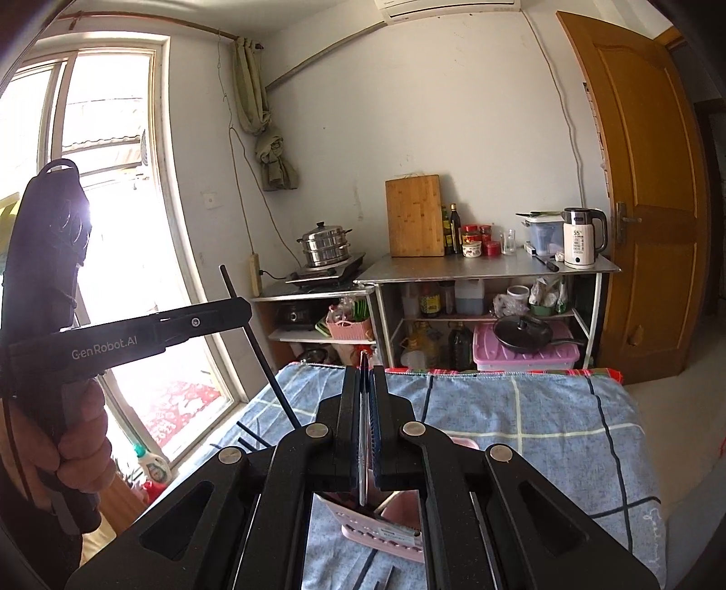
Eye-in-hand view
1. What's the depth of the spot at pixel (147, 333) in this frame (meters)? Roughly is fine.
0.1 metres
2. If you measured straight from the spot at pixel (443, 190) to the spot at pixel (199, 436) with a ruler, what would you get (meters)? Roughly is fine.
1.9 metres
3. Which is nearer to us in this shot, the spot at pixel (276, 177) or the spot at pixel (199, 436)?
the spot at pixel (199, 436)
